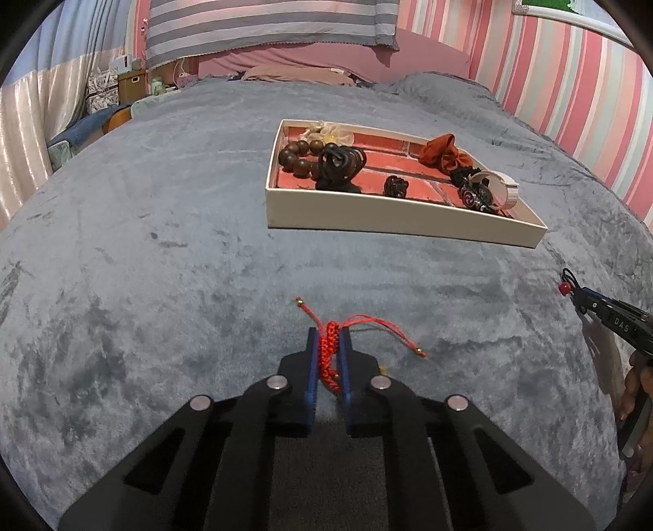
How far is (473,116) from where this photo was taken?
2.455 ft

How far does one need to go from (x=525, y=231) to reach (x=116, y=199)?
0.469 m

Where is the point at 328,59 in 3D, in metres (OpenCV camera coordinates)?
(0.009, -1.391, 1.249)

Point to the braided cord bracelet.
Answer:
(330, 355)

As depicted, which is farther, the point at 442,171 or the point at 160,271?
the point at 442,171

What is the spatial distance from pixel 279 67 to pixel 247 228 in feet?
5.182

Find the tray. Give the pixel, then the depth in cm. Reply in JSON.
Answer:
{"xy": [366, 213], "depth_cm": 19.3}

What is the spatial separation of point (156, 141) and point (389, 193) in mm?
409

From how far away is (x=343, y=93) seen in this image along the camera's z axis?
88.5 centimetres

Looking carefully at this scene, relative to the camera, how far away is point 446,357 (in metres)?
0.130

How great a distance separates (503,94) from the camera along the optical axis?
3.545 ft

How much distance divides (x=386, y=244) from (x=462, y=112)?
3.355 feet

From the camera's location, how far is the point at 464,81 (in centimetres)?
117.6

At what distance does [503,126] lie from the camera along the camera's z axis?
0.625 metres

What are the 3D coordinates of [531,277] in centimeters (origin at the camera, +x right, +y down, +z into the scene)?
(21.7, 1.0, 20.2)

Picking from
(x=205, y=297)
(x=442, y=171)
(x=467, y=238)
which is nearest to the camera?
(x=205, y=297)

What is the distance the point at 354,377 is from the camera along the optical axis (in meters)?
0.085

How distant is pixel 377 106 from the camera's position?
0.727 meters
